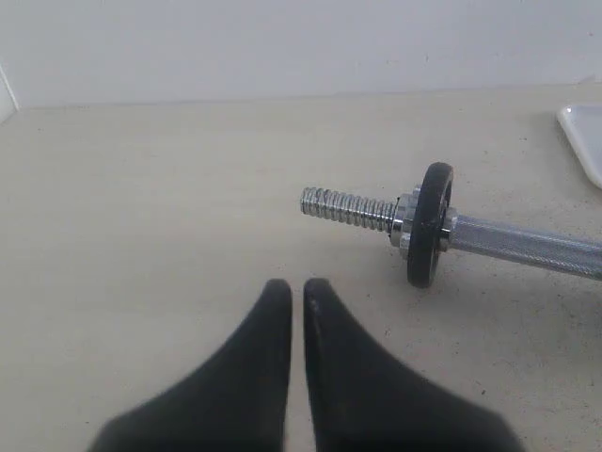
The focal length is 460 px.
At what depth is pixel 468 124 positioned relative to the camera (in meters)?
0.527

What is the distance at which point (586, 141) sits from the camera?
479mm

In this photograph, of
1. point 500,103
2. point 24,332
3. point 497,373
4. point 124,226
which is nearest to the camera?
point 497,373

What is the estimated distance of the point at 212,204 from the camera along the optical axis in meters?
0.433

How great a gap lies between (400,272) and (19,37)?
561mm

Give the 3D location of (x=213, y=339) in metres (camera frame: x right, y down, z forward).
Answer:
(-0.057, 0.090, 0.310)

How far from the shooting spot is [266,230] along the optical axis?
39.8 cm

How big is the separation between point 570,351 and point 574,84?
1.433ft

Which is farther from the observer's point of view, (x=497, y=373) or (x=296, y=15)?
(x=296, y=15)

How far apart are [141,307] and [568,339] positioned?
28.6cm

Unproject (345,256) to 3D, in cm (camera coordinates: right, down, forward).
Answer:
(3.7, 4.1, 36.4)

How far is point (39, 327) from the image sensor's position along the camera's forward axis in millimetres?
329

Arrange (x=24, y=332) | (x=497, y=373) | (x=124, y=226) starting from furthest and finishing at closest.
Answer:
(x=124, y=226) → (x=24, y=332) → (x=497, y=373)

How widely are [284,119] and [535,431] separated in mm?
420

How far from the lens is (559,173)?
435mm

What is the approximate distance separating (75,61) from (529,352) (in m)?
0.606

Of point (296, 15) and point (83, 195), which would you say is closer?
point (83, 195)

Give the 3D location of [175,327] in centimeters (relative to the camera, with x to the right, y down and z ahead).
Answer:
(-8.5, 8.4, 32.1)

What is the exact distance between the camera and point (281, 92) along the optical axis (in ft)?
2.065

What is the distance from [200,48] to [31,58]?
8.74 inches

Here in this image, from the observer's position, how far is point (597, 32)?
57.0 centimetres

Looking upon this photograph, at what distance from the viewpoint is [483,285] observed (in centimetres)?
33.0
